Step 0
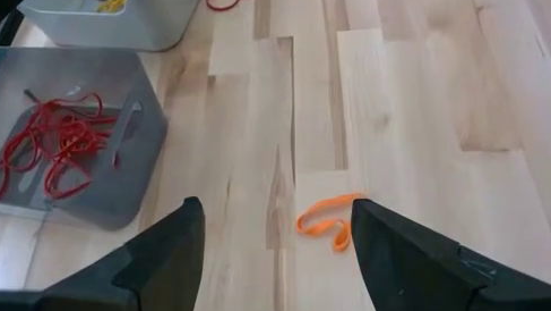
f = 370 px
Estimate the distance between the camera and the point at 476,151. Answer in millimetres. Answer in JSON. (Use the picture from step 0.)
{"value_mm": 299}
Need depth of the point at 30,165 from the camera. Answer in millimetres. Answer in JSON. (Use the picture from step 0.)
{"value_mm": 338}
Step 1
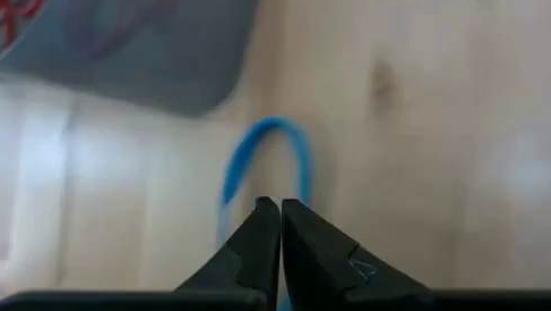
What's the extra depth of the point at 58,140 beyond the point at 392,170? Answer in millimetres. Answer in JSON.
{"value_mm": 57}
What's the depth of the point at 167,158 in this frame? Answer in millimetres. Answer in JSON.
{"value_mm": 147}
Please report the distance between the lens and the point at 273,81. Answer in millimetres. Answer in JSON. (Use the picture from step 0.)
{"value_mm": 358}
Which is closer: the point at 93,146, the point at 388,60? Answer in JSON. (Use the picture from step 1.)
{"value": "point at 388,60"}
